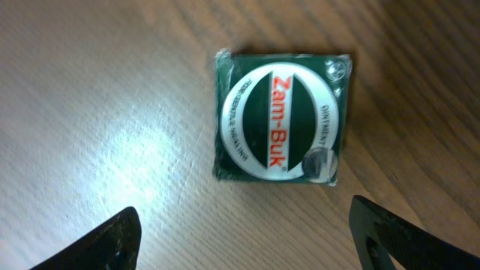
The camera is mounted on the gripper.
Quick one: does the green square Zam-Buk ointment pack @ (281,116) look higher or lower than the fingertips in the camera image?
higher
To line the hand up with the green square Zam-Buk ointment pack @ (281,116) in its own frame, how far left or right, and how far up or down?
0.022 metres to the right, then 0.028 metres up
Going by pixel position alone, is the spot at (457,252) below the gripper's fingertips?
yes
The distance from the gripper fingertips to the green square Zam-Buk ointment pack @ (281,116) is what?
roughly 0.057 metres
